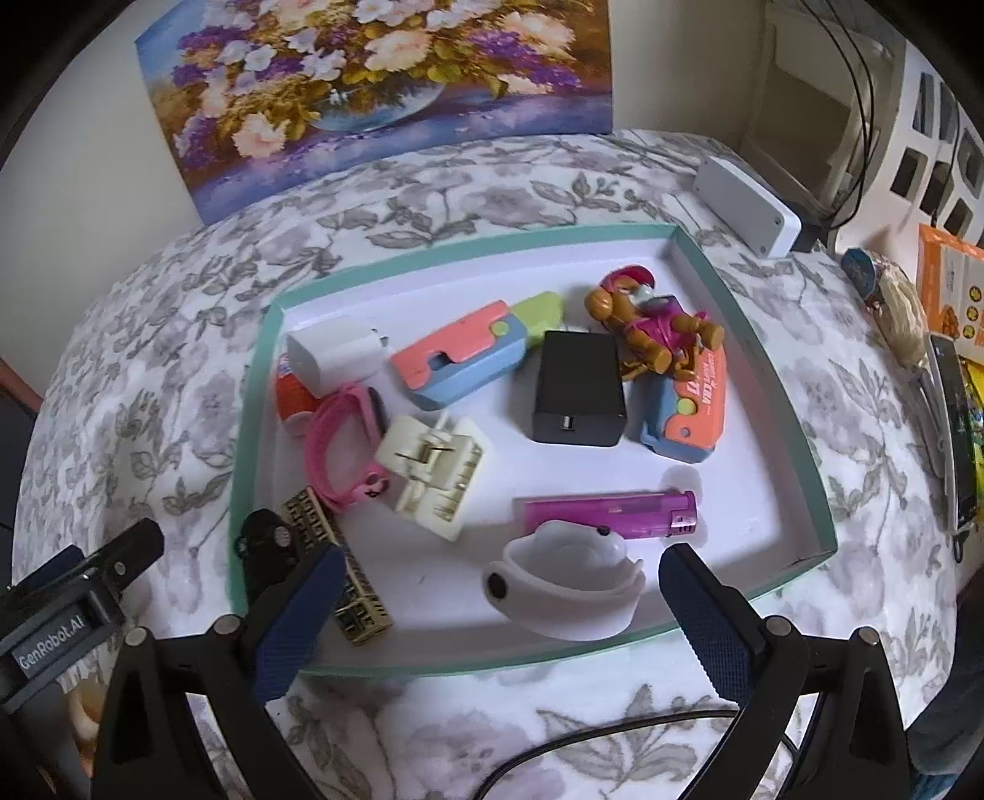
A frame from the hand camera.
Depth of the pink watch from the viewer (cm)? Reply in plain English.

I'd estimate 19.5 centimeters.

Ignore everything else; how wide is the black block (cm)? Reply in plain English.

I'd put it at 3.9 centimeters.

If you measured the black block with a tape, what would you get along its longest side (cm)? Reply in plain English.

It measures roughly 5.5 centimeters.

